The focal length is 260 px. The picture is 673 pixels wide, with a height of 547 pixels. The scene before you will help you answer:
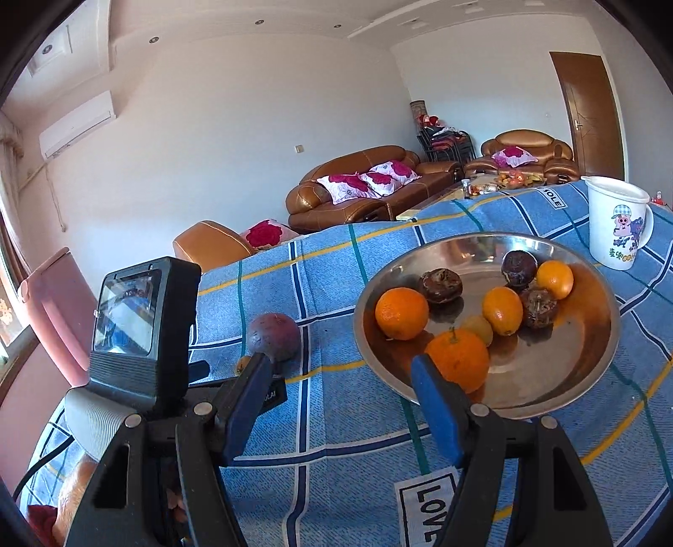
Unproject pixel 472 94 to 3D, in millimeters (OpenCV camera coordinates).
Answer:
(2020, -2967, 2701)

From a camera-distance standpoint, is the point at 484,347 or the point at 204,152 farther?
the point at 204,152

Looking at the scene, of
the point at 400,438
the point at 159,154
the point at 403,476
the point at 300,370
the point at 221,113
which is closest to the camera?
the point at 403,476

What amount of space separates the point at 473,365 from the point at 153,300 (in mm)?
187

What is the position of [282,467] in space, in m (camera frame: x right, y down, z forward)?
(-0.040, 0.123, 0.146)

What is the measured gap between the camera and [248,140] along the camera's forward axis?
2.17 m

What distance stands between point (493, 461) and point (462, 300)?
0.21 meters

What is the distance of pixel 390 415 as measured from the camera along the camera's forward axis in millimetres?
163

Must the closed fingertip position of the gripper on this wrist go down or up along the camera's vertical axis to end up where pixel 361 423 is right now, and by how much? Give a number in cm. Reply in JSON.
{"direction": "down", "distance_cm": 5.7}

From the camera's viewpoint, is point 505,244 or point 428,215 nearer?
point 505,244

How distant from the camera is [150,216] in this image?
1.76 m

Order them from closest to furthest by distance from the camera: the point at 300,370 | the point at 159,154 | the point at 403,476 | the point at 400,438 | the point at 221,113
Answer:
the point at 403,476
the point at 400,438
the point at 300,370
the point at 159,154
the point at 221,113

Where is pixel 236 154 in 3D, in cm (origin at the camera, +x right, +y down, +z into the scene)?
(-100.6, -131.7, 212.9)

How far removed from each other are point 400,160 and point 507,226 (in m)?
3.27

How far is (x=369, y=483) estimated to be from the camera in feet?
0.40

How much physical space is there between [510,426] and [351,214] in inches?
79.74

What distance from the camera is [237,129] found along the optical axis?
81.20 inches

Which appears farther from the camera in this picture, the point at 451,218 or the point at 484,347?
the point at 451,218

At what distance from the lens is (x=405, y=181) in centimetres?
258.4

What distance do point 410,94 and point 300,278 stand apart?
4.74 metres

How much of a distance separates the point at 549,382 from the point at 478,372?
6.3cm

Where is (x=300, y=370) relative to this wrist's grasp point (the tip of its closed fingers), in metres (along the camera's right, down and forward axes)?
(-0.037, 0.038, 0.100)

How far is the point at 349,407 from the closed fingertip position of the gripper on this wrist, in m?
0.07

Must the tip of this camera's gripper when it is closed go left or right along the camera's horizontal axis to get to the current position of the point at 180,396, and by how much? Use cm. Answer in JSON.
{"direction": "left", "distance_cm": 8.1}

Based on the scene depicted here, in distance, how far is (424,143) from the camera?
3.39m

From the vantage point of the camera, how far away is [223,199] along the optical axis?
2170mm

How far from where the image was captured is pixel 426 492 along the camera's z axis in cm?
10.6
